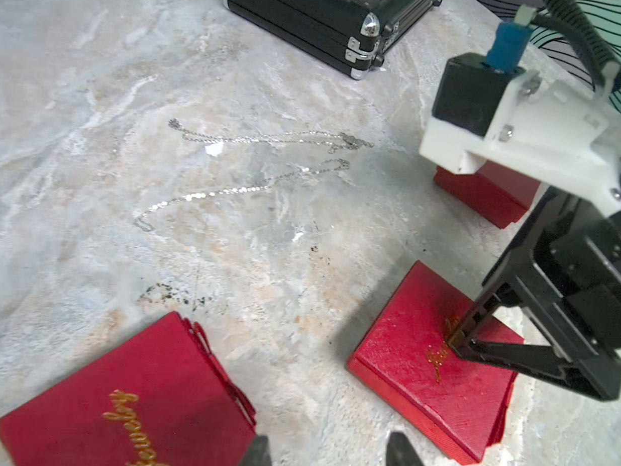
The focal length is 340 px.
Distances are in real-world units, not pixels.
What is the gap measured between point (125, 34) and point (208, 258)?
0.28 meters

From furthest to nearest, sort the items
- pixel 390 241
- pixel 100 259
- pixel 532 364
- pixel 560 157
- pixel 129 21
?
pixel 129 21
pixel 390 241
pixel 100 259
pixel 532 364
pixel 560 157

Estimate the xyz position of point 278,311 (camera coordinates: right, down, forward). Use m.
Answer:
(-0.022, 0.052, 0.235)

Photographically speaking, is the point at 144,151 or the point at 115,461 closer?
the point at 115,461

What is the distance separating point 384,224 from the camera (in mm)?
293

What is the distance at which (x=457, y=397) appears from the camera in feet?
0.60

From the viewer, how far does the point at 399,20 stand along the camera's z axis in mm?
411

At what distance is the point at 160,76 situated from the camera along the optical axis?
35.7 centimetres

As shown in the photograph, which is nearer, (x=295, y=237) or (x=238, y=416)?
(x=238, y=416)

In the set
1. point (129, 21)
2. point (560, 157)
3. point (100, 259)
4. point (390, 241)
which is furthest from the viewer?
point (129, 21)

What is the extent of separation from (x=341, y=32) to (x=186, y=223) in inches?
10.42

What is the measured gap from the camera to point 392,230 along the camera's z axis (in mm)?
290

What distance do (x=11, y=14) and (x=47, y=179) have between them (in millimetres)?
230

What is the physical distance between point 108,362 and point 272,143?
22.0cm

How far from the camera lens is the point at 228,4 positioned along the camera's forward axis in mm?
439

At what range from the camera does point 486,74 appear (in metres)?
0.15

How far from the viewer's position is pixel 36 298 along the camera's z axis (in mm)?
219

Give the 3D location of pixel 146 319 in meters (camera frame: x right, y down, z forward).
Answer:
(-0.104, 0.053, 0.220)

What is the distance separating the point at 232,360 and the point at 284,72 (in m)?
0.31

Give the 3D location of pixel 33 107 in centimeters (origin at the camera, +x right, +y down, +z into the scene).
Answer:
(-23.5, -9.9, 30.8)

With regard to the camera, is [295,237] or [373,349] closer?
[373,349]

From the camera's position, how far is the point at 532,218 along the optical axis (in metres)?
0.17

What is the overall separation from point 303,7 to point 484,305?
1.186 ft
